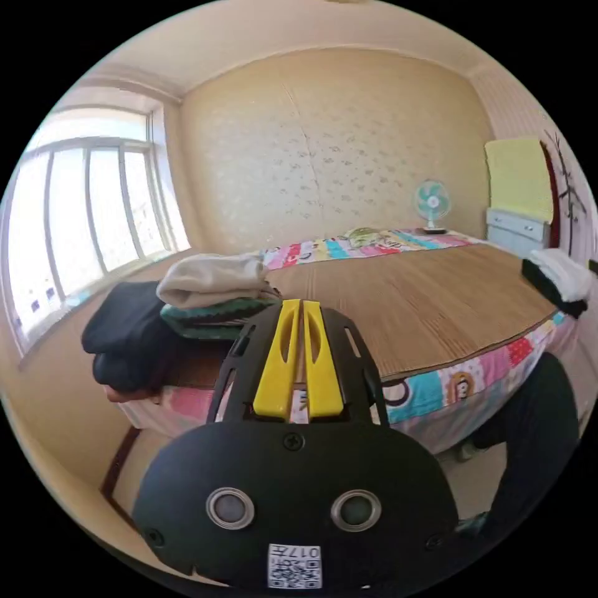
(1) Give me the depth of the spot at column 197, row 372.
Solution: Maybe 38.3 centimeters.
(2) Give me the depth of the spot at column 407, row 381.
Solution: Maybe 26.9 centimeters.
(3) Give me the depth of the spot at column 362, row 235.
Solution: Maybe 141.6 centimeters.
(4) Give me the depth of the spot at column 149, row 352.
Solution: Maybe 33.0 centimeters.
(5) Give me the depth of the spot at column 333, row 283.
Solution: Maybe 71.7 centimeters.
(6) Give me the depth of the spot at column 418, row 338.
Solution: Maybe 35.0 centimeters.
